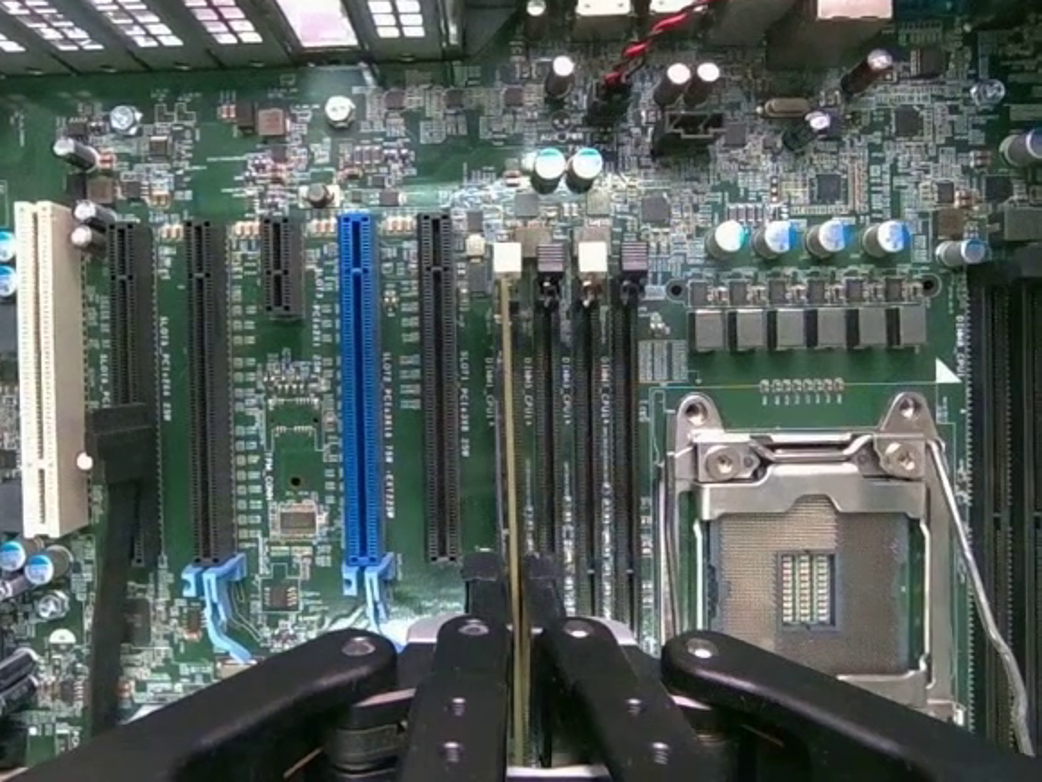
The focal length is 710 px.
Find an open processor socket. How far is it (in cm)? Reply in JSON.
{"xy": [809, 585], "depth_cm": 18.5}
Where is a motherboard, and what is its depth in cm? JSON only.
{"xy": [290, 151], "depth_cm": 19.1}
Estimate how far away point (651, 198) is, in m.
0.187
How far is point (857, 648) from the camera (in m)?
0.184
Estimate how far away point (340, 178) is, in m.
0.191
